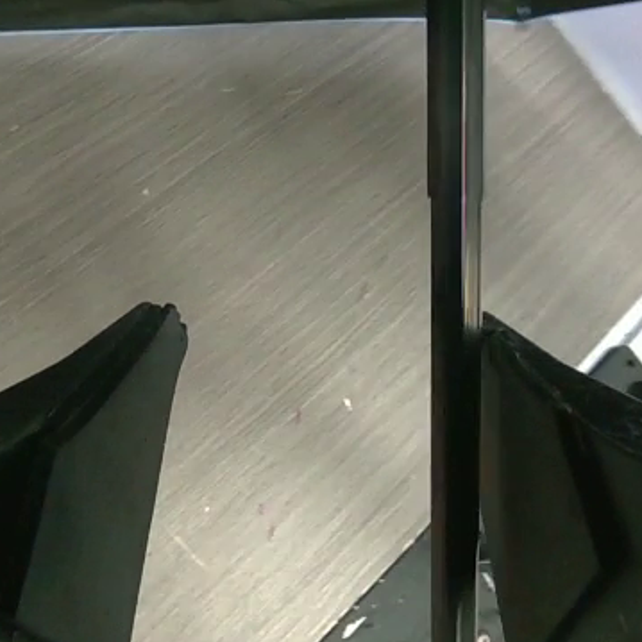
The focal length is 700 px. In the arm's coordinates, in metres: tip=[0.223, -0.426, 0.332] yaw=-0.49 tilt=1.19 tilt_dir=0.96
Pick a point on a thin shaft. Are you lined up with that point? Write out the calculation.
Thin shaft: pixel (460, 84)
Going straight down, the gripper lands at: (172, 411)
Offset right in the image ~ 0.011 m
Offset up in the image ~ 0.034 m
Image right, in the arm's axes = (cos(yaw), sin(yaw)) = (cos(-0.49), sin(-0.49)) = (0.882, -0.471)
Image up, in the arm's axes = (-sin(yaw), cos(yaw)) = (0.471, 0.882)
Move = offset right * image right + offset up * image up = 0.011 * (0.882, -0.471) + 0.034 * (0.471, 0.882) = (0.026, 0.025) m
Goal = tip + move = (0.223, -0.426) + (0.026, 0.025) = (0.249, -0.401) m
Distance to move = sqrt(0.026**2 + 0.025**2) = 0.036 m
Lined up (within 0.02 m)? 0.036 >= 0.02, so no
